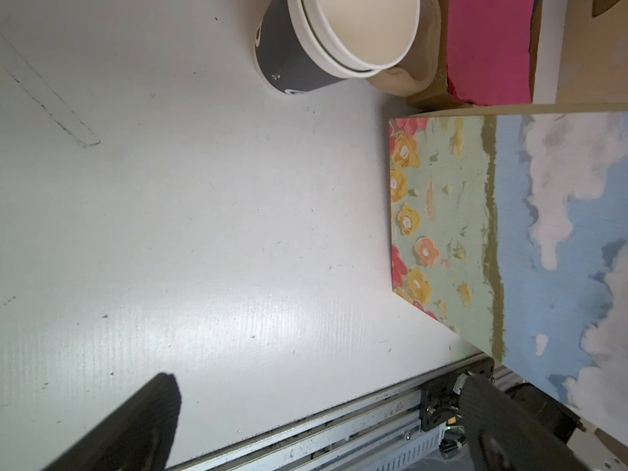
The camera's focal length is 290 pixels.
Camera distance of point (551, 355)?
Approximately 22.7cm
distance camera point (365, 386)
Approximately 38.6cm
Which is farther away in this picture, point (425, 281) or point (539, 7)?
Point (539, 7)
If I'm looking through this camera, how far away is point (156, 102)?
Approximately 23.0cm
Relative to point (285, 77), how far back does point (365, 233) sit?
Approximately 11.8cm
